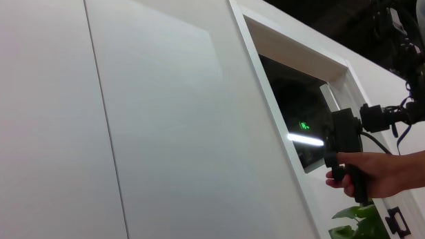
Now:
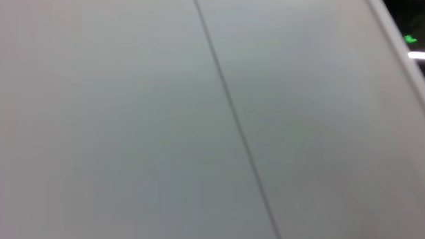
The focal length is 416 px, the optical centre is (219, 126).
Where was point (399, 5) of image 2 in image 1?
[298, 95]
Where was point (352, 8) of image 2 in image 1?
[248, 98]
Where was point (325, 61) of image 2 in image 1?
[218, 143]
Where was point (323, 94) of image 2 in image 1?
[211, 175]
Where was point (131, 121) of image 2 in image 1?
[4, 185]
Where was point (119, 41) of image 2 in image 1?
[7, 100]
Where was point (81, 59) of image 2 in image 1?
out of view
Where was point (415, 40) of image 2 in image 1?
[308, 127]
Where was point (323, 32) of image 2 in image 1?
[219, 116]
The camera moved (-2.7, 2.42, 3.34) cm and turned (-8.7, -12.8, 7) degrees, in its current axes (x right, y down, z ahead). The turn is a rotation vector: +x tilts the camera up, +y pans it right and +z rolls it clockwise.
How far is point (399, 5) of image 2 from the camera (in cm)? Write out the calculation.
In image 1: (298, 95)
Lens distortion: small
With the camera's turn undone = (298, 95) rotated by (8.7, 12.8, -7) degrees = (395, 9)
Parallax in x = 395 - 399 = -4 px, too small to triangulate
Depth ≈ 601.0 cm
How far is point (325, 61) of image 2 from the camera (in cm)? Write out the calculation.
In image 1: (218, 143)
Lens distortion: small
With the camera's turn undone = (218, 143) rotated by (8.7, 12.8, -7) degrees = (311, 73)
Parallax in x = 311 - 325 = -14 px
Pixels from centre = 311 - 219 = 92 px
Depth = (focal length × move right - pixels from centre × move ahead) / parallax = (416 × (-2.7) - 92 × 3.34) / (-14) = (-1123.2 - 307.28) / (-14) = -1430.48 / (-14) = 102.2 cm
